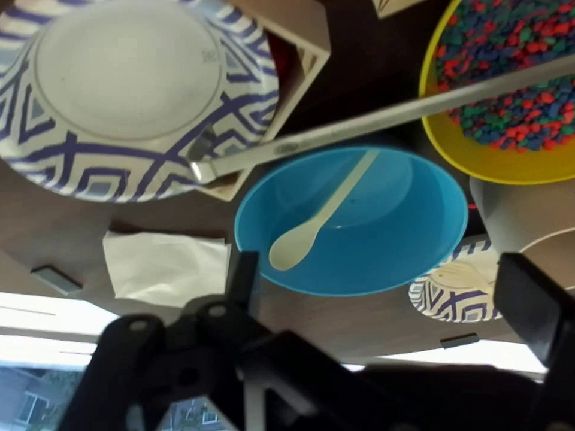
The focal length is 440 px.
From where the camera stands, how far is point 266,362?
0.088m

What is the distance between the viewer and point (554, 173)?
11.52 inches

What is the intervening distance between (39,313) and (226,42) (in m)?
0.901

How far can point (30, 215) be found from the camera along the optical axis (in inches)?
16.29

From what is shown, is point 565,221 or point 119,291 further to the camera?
point 119,291

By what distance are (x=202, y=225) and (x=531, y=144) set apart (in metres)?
0.287

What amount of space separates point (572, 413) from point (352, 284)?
12.89 inches

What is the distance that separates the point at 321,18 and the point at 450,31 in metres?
0.073

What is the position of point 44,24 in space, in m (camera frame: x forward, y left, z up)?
(0.180, 0.098, 0.077)

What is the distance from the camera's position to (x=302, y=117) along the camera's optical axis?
1.090 ft

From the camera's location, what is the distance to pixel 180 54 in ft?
0.840

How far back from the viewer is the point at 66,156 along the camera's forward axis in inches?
10.06

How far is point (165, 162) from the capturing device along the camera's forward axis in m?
0.290

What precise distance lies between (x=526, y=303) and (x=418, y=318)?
0.443 metres

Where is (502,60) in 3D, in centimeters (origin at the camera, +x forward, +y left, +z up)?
(26.1, -12.8, 9.3)

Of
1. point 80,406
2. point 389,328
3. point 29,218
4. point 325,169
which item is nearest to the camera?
point 80,406

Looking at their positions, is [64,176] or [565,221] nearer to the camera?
[64,176]

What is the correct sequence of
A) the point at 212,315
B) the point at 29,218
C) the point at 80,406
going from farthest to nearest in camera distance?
the point at 29,218 > the point at 212,315 > the point at 80,406

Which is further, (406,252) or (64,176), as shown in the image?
(406,252)

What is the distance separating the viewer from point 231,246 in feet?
1.481

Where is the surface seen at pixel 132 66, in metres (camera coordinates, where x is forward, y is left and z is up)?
(0.253, 0.088, 0.085)

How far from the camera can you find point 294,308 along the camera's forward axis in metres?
0.543

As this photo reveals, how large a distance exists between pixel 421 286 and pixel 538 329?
31.9 centimetres
